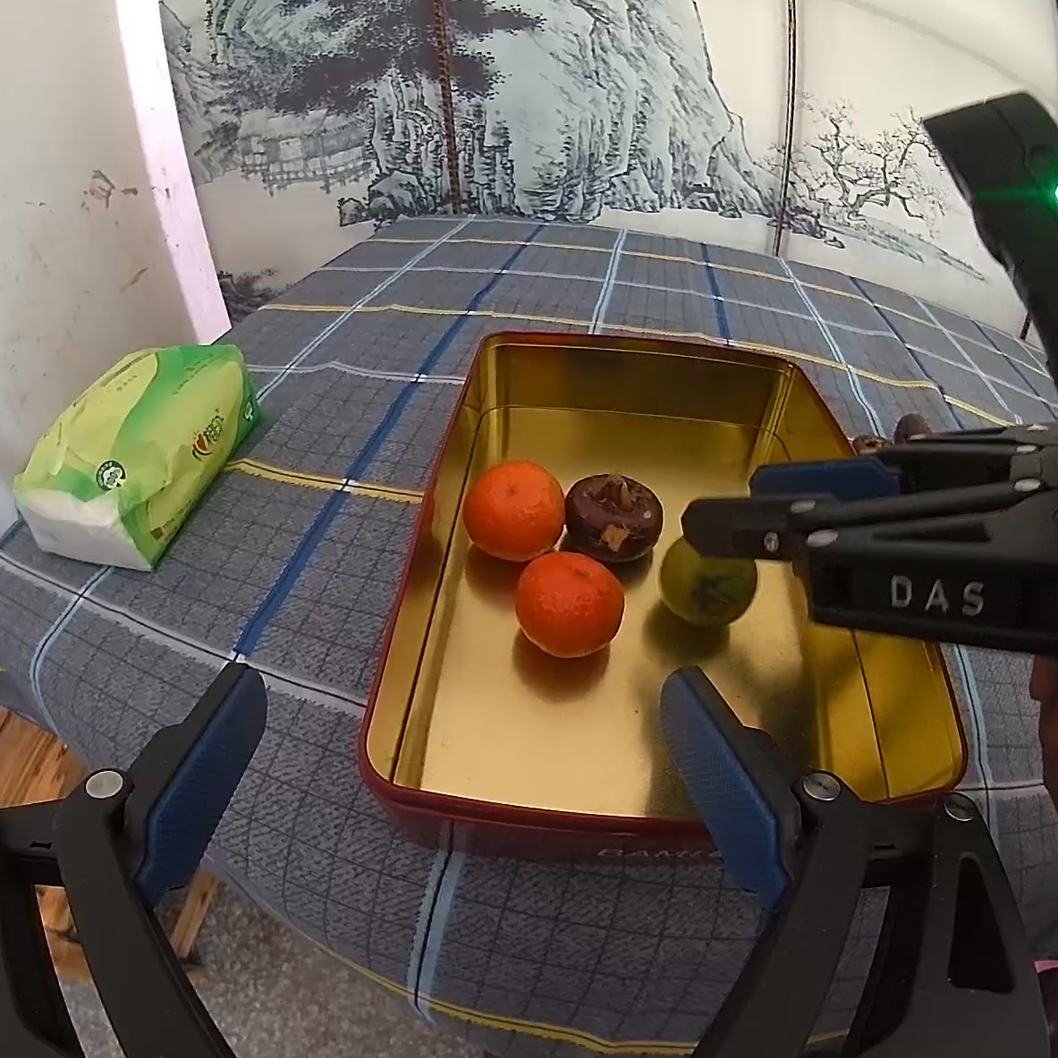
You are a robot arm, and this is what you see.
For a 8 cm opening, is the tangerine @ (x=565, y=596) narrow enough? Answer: yes
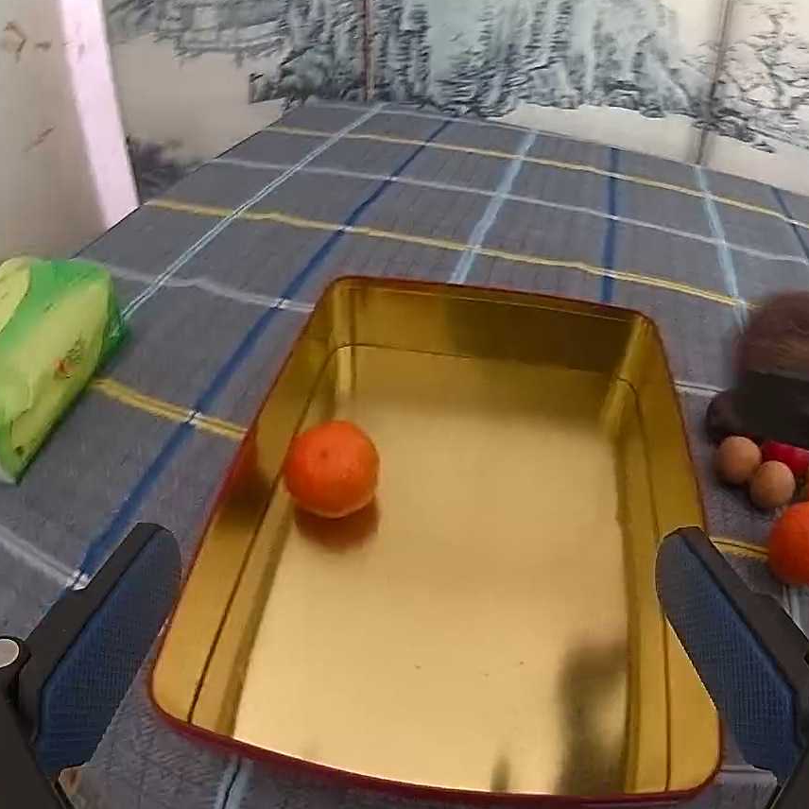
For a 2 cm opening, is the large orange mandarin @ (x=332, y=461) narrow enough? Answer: no
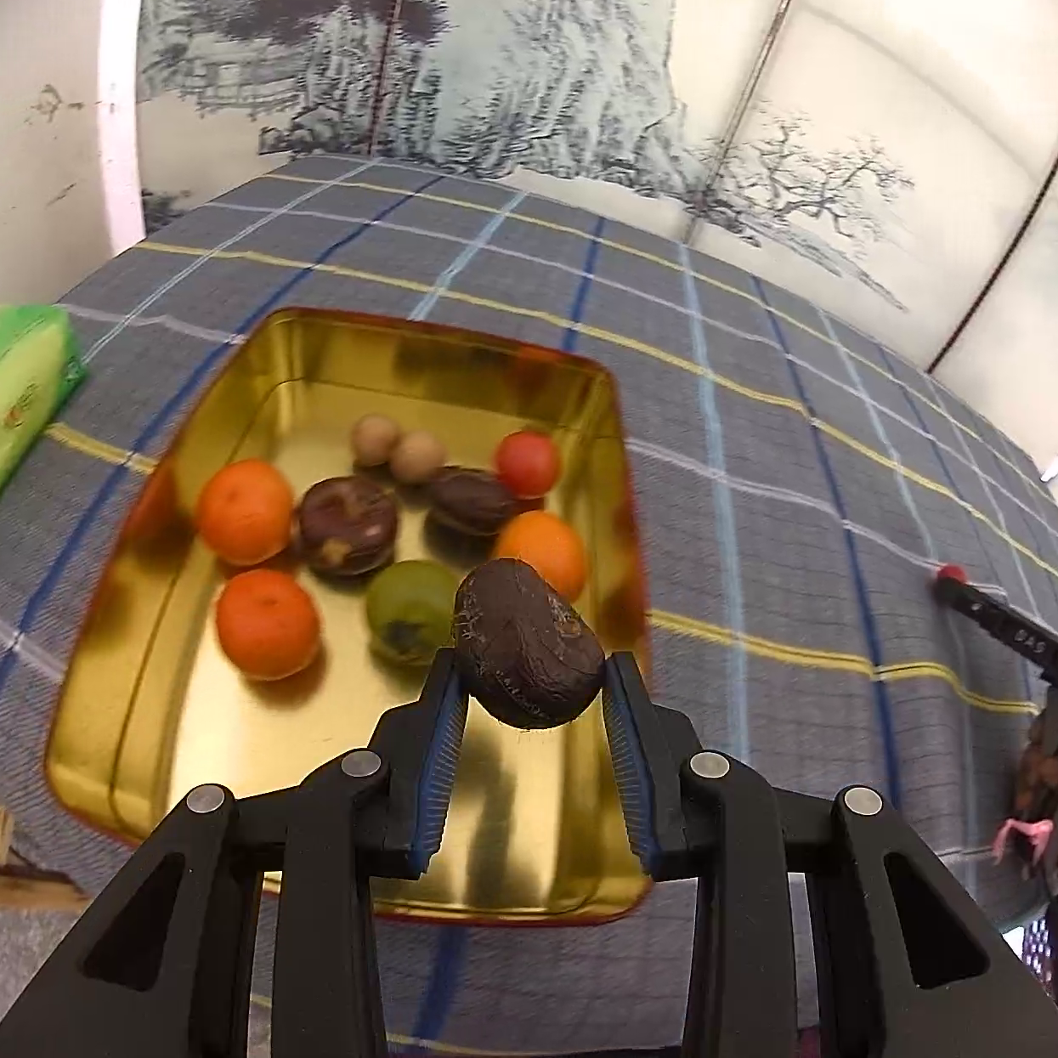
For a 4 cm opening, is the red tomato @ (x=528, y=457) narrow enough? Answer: yes
